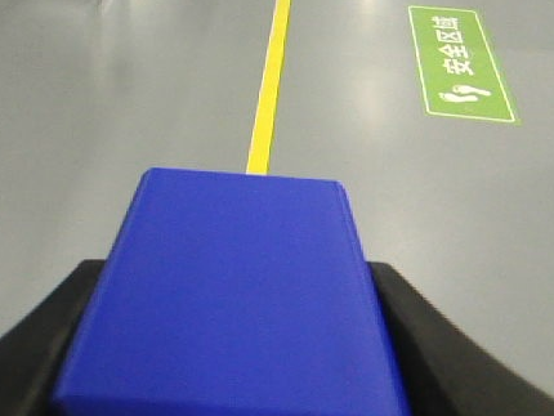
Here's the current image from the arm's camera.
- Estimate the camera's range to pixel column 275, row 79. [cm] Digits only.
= 203.2
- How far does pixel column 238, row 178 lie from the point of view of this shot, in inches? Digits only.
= 5.3
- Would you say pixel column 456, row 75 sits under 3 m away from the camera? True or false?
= True
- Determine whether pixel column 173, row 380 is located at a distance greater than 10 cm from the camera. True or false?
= False
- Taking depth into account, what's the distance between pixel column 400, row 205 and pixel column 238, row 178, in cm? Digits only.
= 154.5
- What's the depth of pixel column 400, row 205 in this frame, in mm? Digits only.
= 1647
